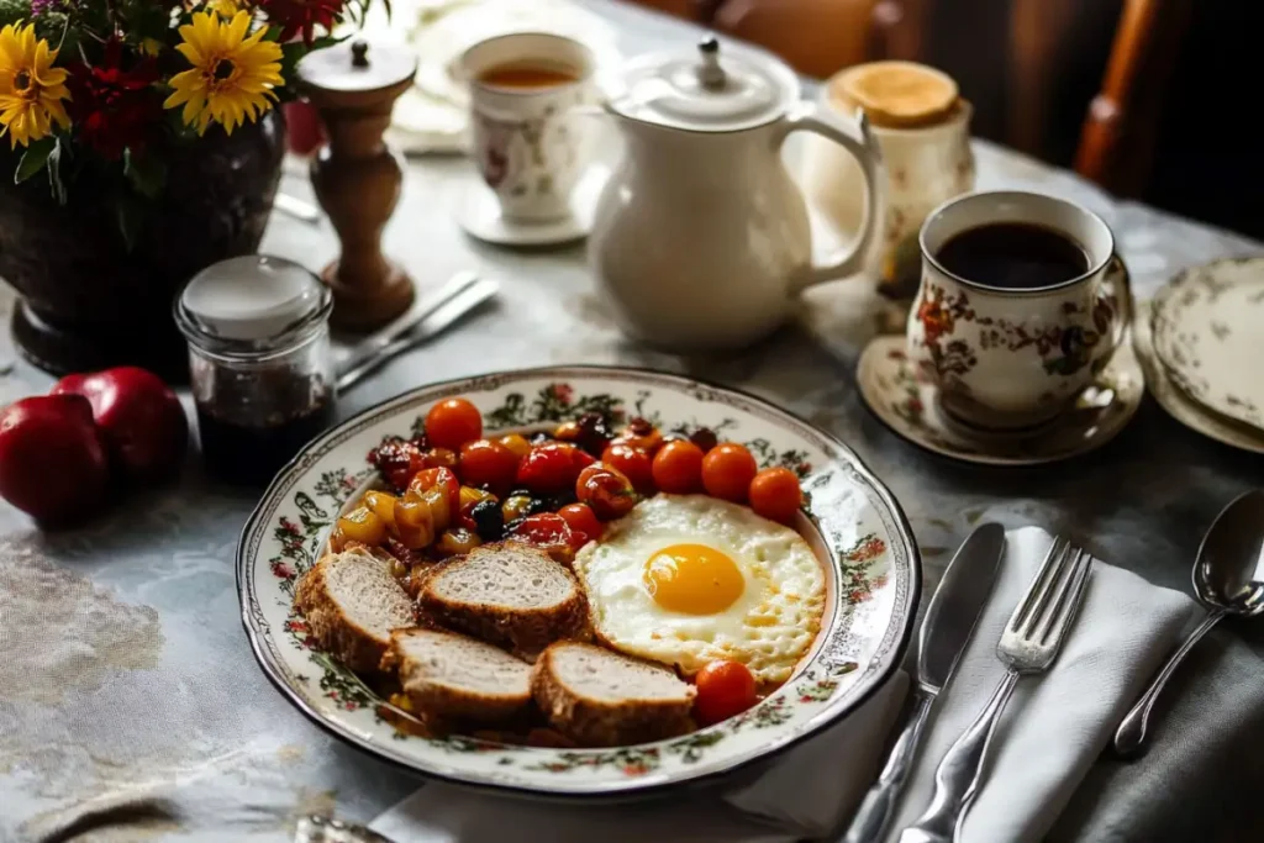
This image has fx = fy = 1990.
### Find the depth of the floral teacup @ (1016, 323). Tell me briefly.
Looks like 88.9 cm.

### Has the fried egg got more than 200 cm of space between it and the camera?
Nope

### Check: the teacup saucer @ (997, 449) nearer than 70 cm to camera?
Nope

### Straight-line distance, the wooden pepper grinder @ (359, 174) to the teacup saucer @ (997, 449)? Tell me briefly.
Close to 34.1 cm.

